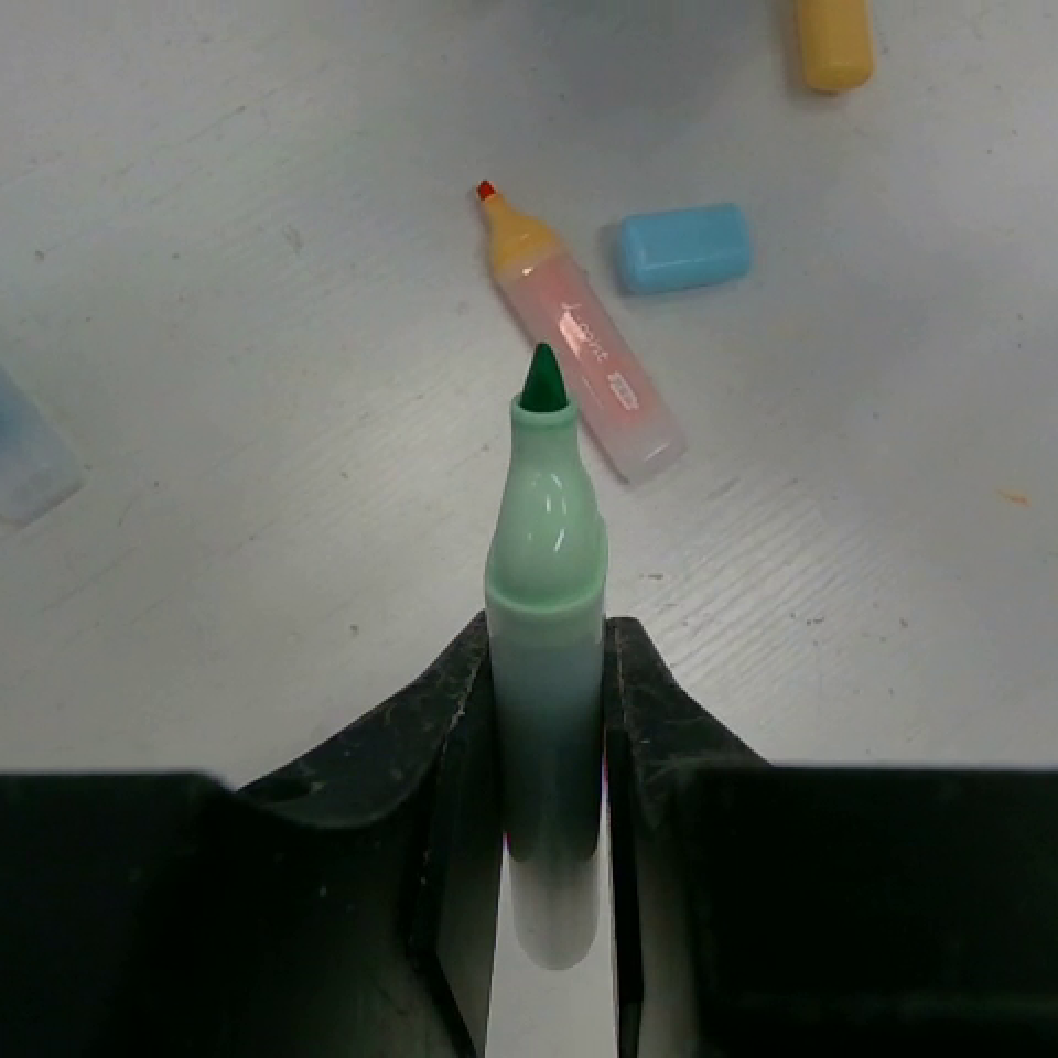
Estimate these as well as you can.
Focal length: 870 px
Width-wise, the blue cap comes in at 0.024 meters.
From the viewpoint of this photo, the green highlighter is 0.099 meters away.
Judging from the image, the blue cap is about 0.042 meters long.
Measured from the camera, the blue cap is 0.267 meters away.
